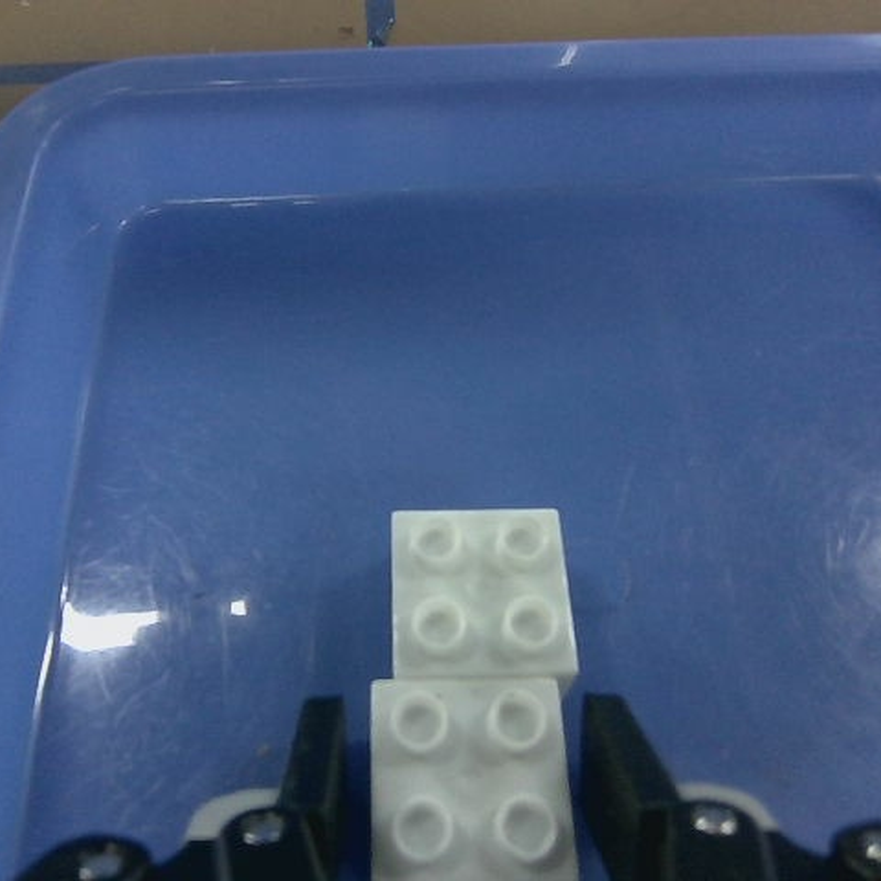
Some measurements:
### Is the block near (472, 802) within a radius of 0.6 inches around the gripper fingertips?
Nope

